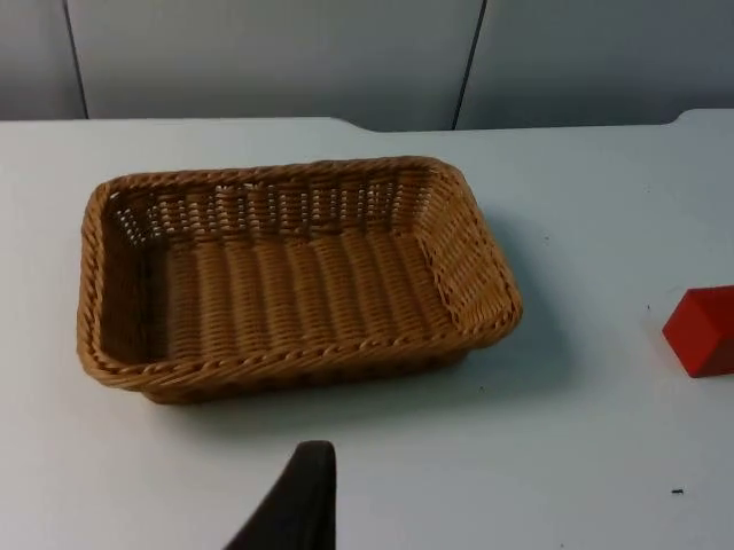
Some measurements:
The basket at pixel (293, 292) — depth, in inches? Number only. 22.0
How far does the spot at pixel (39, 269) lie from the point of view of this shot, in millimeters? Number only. 559
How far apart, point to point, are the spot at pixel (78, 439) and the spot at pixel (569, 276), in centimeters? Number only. 41.2
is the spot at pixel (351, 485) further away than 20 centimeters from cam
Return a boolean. True
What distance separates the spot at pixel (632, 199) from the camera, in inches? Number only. 27.8
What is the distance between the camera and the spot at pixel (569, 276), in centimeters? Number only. 62.0
